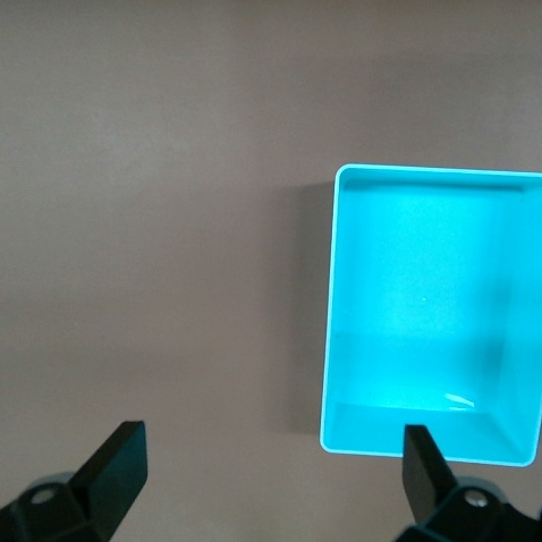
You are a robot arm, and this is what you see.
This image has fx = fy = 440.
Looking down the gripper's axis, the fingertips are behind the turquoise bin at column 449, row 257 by 39 centimetres.
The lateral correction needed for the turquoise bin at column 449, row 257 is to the right.
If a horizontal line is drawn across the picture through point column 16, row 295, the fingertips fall below it.
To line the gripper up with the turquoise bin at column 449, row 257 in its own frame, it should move 19 centimetres to the right and 4 centimetres up.
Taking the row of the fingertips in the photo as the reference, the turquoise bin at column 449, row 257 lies above it.
